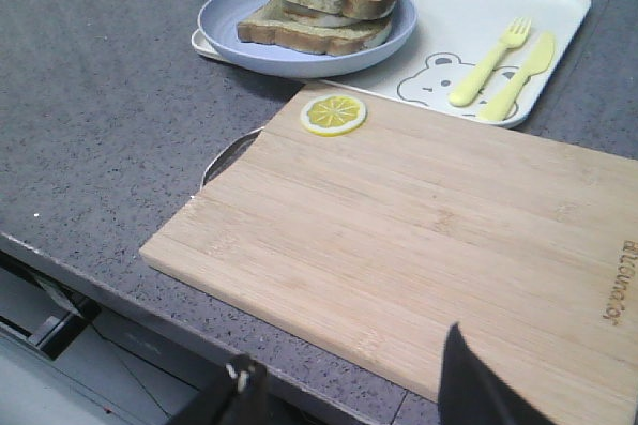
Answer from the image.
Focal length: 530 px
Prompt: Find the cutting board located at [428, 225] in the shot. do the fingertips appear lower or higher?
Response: The fingertips are lower in the shot.

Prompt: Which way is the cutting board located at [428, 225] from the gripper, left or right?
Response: Right, I think.

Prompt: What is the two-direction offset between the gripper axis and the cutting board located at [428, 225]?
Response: It's 0.059 m right and 0.048 m down in the gripper's frame.

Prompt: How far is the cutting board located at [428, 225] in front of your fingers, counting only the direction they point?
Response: Approx. 0.259 m.

